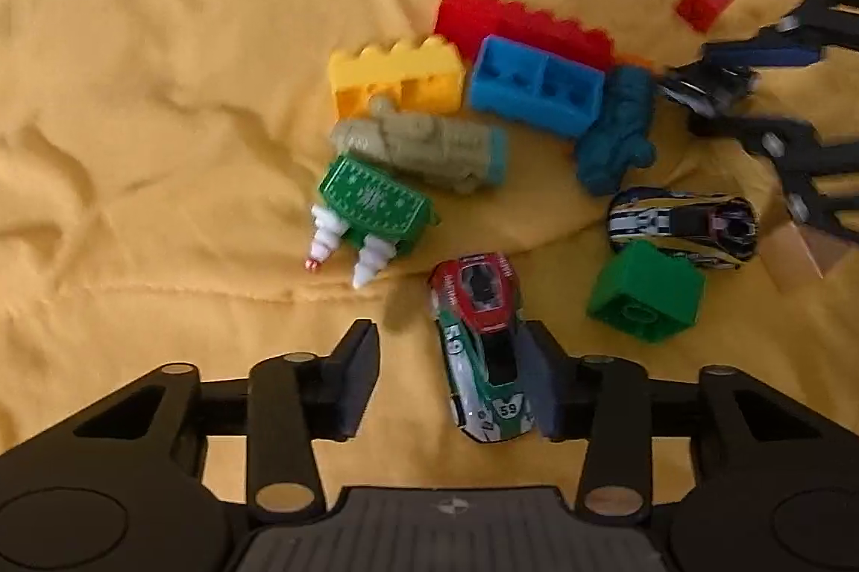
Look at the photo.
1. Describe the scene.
Several small toys are scattered around, including toy cars, plastic building blocks and a few toy figures. A dark gripper reaches in from the bottom with its two jaws on either side of a car, and more dark mechanical parts show at the top right.
2. Edge to edge, how wide is the yellow block @ x=397, y=74 in cm? Roughly is fine.
3
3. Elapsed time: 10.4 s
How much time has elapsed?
The elapsed time is 10.4 seconds.
4. Looking at this photo, what's the depth of the striped car @ x=684, y=227 in cm? Roughly is fine.
20
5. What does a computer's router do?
Directs data between networks.
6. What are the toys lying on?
The toys are lying on a yellow-orange cloth.
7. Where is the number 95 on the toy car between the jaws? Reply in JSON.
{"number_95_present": false, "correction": "The number on the car is 59, shown on its side and on one end."}
8. Tell me which of the yellow block @ x=397, y=74 and the green car @ x=482, y=346 is more distant from the lens.
yellow block
9. depth from camera for the blue block @ x=535, y=82
Answer in cm. Roughly is fine.
21
